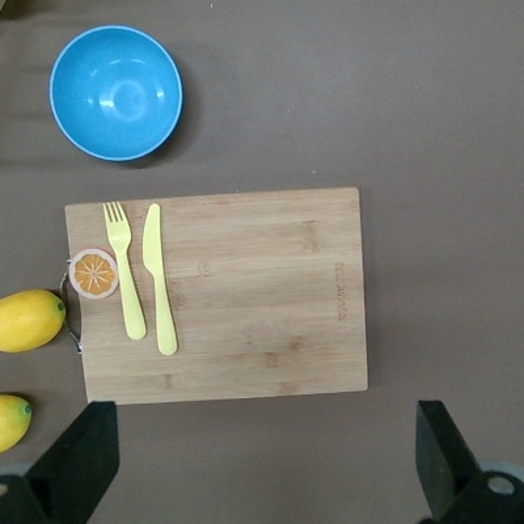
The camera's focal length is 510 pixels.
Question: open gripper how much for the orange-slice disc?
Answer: 55 mm

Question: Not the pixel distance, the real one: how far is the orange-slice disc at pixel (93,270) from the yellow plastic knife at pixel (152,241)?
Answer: 75 mm

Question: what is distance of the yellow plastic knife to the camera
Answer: 565 mm

